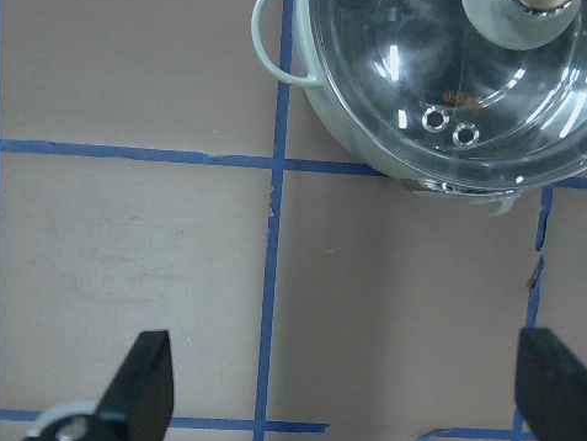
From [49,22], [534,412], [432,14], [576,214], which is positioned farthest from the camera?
[576,214]

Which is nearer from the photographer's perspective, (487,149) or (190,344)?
(487,149)

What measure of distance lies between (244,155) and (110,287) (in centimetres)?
16.1

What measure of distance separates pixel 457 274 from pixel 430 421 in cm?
13.8

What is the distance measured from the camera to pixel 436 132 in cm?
36.2

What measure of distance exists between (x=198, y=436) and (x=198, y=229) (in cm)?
18.7

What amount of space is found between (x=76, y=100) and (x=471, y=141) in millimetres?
319

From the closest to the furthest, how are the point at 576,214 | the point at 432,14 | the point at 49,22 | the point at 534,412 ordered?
the point at 534,412 → the point at 432,14 → the point at 49,22 → the point at 576,214

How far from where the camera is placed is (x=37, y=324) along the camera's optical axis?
1.639ft

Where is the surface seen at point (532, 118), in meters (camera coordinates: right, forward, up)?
(0.173, 0.414, 0.074)

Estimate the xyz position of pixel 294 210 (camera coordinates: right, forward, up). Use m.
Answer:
(0.001, 0.495, 0.009)

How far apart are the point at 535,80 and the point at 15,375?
492 mm

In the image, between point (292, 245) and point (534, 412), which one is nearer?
point (534, 412)

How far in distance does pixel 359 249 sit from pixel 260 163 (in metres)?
0.11

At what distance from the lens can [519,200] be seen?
0.50 meters

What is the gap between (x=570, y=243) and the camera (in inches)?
20.05

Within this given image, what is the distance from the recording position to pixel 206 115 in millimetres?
481

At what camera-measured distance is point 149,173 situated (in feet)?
1.59

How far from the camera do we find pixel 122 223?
490 mm

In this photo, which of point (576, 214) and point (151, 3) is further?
point (576, 214)

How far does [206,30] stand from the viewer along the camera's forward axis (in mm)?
471

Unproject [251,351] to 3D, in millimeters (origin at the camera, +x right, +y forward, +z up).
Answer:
(-37, 511, -115)

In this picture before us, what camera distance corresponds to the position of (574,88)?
1.316 ft
